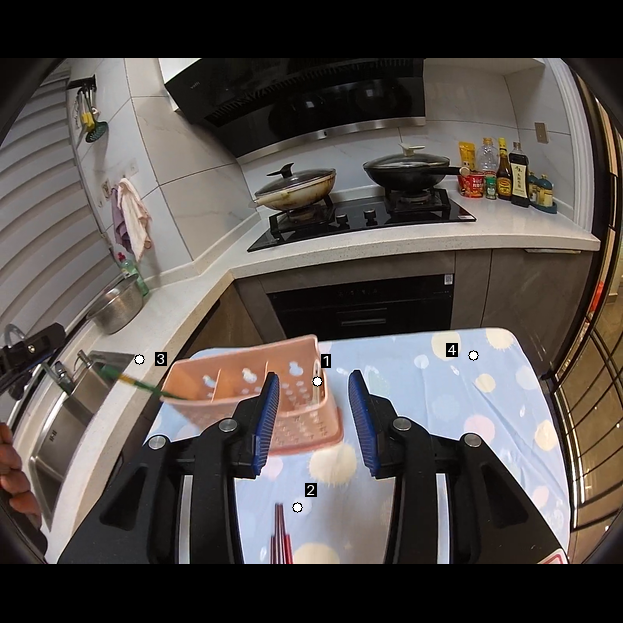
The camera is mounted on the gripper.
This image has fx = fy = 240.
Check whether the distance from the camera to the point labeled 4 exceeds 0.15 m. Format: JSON {"value": true}
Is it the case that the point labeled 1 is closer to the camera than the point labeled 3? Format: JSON {"value": true}
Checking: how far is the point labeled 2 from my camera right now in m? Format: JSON {"value_m": 0.226}
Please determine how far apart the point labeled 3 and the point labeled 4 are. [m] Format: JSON {"value_m": 0.681}
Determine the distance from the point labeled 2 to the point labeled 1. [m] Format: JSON {"value_m": 0.164}
